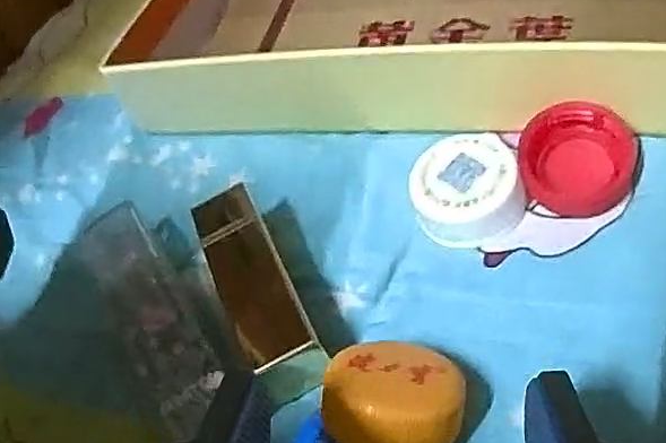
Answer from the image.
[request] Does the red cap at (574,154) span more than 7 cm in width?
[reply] No
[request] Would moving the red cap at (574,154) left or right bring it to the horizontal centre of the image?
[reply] left
